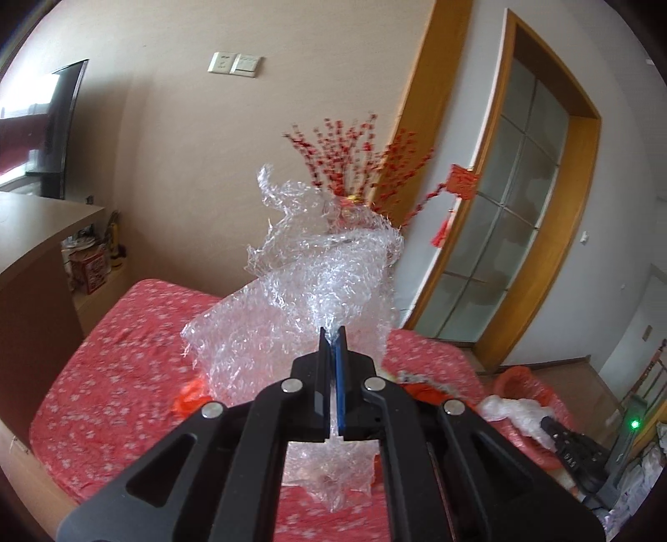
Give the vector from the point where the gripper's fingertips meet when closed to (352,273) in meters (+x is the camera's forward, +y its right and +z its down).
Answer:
(0.009, 0.011, -0.034)

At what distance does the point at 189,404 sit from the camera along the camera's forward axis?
0.230m

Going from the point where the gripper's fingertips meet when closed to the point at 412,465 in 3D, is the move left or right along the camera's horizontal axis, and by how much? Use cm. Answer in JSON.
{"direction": "right", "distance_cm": 1.9}

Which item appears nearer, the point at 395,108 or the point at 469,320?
the point at 395,108

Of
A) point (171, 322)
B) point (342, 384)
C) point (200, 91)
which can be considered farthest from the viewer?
point (200, 91)

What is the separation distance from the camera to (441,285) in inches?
58.75

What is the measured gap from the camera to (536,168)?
1.171 meters

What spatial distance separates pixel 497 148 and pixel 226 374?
1.598 meters

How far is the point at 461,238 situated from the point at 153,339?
1501 mm

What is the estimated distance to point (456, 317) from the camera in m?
1.642

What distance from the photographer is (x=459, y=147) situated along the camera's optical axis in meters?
0.825

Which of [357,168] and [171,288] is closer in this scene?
[171,288]

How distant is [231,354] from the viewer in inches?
5.97

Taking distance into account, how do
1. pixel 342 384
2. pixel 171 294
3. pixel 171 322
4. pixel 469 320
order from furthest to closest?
pixel 469 320
pixel 171 294
pixel 171 322
pixel 342 384

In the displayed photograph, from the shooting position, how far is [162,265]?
0.914 m

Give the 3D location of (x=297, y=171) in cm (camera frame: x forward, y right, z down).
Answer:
(82.6, -11.8, -34.7)

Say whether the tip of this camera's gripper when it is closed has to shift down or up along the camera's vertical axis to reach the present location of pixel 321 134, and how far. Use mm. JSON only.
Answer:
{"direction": "up", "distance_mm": 489}

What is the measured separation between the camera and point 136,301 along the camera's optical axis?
343 millimetres

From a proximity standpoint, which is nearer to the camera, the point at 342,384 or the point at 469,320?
the point at 342,384

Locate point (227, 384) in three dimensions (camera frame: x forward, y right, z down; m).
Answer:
(0.146, -0.068, 0.073)

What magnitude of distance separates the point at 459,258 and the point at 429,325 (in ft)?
1.661

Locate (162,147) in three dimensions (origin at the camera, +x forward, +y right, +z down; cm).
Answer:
(70.2, -61.5, -45.4)

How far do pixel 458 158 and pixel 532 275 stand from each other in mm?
1128

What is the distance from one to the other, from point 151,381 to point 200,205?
74.7cm

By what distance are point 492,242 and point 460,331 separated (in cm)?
71.1

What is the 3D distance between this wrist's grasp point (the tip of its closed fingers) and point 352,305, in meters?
0.021

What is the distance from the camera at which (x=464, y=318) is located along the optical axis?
1656mm
